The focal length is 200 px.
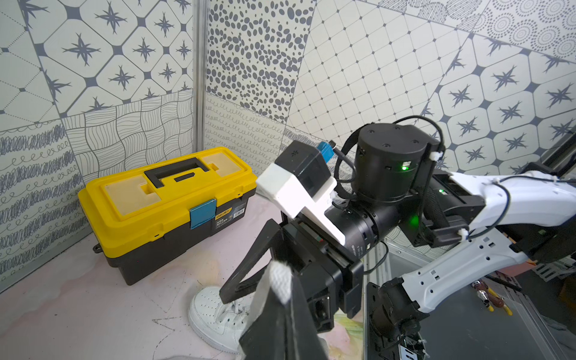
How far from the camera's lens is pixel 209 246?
1.836ft

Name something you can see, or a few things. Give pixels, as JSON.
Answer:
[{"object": "pale grey-white woven lace", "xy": [280, 280]}]

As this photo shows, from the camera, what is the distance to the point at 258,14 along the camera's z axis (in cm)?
56.7

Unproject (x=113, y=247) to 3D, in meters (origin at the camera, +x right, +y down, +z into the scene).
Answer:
(-0.289, 0.114, 0.342)

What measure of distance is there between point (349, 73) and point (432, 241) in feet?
1.537

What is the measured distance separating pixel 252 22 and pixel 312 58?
0.665 ft

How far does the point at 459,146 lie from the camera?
54.9 centimetres

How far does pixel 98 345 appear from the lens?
1.178 ft

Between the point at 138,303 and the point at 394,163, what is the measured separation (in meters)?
0.537

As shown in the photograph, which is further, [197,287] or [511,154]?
[511,154]

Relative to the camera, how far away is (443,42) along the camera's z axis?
18.14 inches

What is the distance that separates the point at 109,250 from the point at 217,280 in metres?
0.237

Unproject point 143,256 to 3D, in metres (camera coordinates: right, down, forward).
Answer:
(-0.287, 0.155, 0.411)

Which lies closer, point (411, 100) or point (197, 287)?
point (197, 287)

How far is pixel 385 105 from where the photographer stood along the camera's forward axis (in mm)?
560

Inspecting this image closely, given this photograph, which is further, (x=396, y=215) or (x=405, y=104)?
(x=405, y=104)

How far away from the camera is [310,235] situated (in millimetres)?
190

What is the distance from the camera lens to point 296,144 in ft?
0.495
